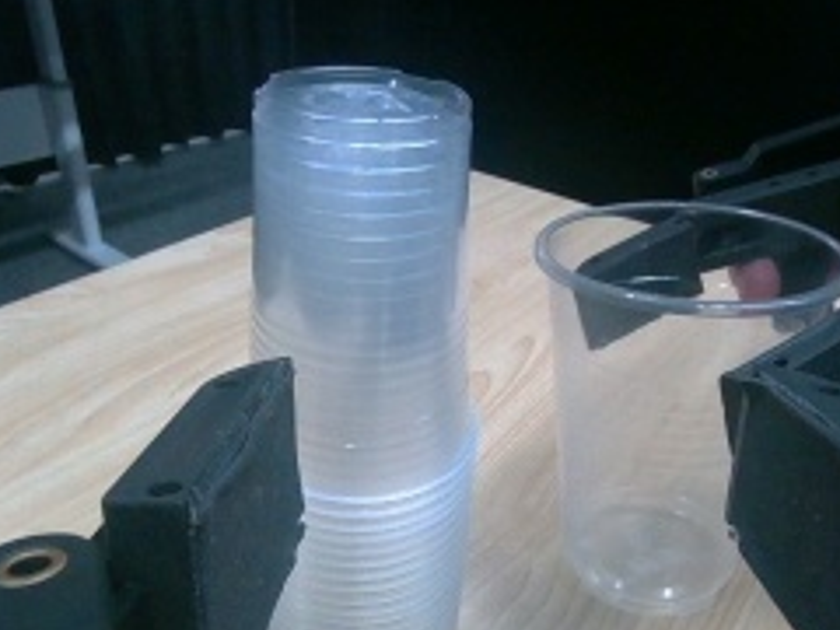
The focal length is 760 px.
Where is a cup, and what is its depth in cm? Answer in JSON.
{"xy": [687, 278], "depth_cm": 21.3}
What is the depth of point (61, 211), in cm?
198.4
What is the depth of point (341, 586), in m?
0.216
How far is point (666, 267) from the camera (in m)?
0.210
